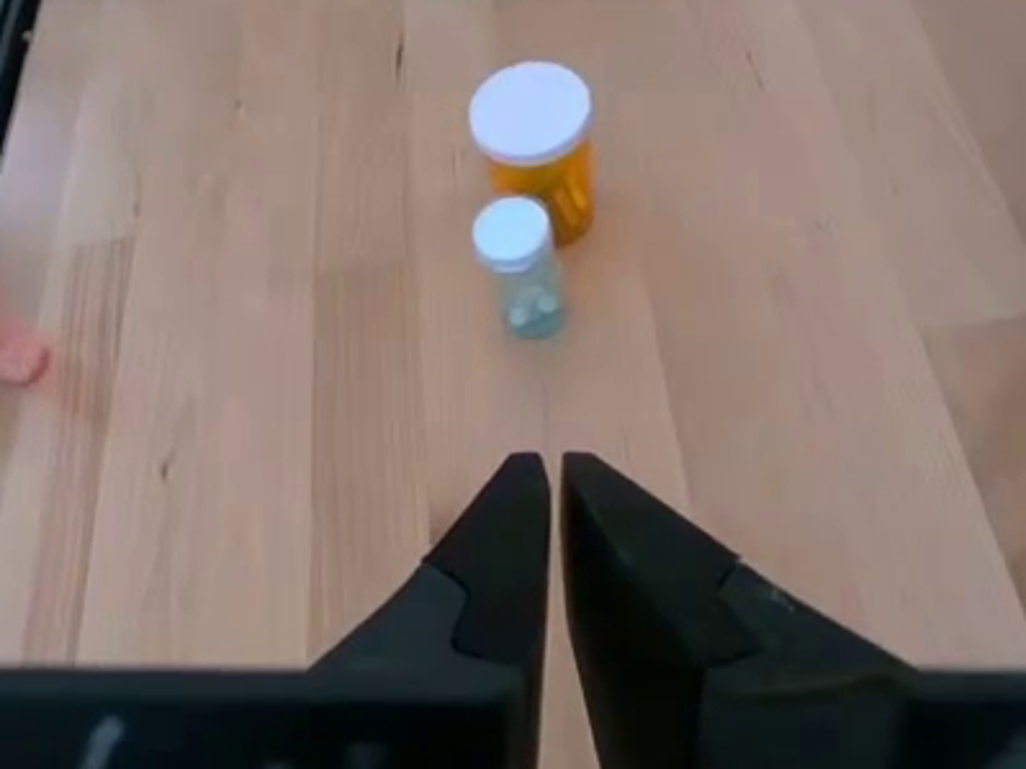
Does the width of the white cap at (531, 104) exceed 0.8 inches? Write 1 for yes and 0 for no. 1
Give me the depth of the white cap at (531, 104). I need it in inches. 12.0 inches.
